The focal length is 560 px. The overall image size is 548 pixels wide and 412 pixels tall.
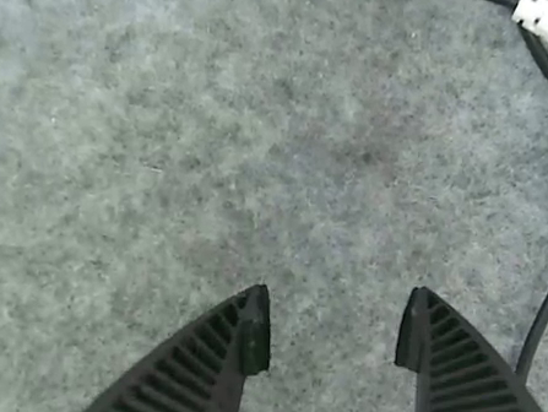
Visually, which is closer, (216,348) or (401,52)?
(216,348)

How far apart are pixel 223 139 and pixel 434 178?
59 mm

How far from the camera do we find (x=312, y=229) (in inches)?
5.80

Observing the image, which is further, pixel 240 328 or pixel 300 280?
pixel 300 280

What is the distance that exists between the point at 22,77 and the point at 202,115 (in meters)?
0.047

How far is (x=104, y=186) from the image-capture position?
14.5 centimetres

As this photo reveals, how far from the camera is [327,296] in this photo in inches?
5.72

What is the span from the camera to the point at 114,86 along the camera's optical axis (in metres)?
0.149

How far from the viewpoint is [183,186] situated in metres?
0.146

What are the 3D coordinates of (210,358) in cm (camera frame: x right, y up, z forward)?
(-1.2, -2.9, 10.5)

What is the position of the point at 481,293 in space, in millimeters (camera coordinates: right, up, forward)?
(56, -24, 149)

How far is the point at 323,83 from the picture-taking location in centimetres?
15.3

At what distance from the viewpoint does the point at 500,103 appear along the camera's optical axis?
0.157 metres

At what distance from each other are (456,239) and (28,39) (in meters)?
0.125

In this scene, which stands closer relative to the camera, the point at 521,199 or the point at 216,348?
the point at 216,348

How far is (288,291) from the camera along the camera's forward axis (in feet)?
0.475

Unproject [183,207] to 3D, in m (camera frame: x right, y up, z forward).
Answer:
(-0.023, 0.000, 0.146)

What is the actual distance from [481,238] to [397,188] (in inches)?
1.06

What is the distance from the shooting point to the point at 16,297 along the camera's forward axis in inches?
5.48

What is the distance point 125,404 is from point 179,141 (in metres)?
0.074
